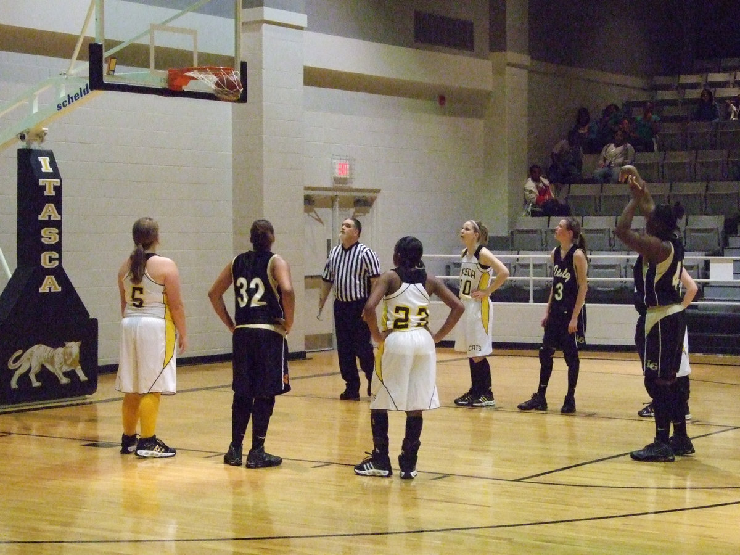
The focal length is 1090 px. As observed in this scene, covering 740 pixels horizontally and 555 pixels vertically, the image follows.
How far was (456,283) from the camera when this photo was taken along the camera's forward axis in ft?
55.7

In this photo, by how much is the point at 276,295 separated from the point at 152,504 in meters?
1.66

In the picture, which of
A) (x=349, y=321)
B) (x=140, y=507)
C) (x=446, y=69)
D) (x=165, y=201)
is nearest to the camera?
(x=140, y=507)

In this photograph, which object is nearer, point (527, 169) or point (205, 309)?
point (205, 309)

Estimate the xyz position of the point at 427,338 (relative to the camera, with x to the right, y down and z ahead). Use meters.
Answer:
(0.36, 0.38, 6.77)

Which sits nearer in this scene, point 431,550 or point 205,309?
point 431,550

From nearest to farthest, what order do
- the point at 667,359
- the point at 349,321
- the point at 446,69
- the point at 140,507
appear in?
1. the point at 140,507
2. the point at 667,359
3. the point at 349,321
4. the point at 446,69

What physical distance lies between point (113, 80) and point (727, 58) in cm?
1722

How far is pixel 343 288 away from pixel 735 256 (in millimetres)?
7517

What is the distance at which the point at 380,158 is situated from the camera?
16500 millimetres

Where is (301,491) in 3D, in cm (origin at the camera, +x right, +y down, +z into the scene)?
(-41, 129, 657)

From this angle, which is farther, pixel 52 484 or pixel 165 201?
pixel 165 201

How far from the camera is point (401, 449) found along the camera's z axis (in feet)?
24.1

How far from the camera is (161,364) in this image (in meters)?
7.68

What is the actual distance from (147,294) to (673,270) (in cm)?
363

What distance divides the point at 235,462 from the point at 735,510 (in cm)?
324

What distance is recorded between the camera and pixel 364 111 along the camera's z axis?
53.4 ft

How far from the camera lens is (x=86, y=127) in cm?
1271

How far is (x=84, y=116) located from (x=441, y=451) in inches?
269

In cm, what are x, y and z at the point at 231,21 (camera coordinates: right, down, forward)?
(-135, -250, 1062)

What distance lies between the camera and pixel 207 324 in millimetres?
14250

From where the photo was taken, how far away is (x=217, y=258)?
14312mm

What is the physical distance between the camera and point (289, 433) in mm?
8719
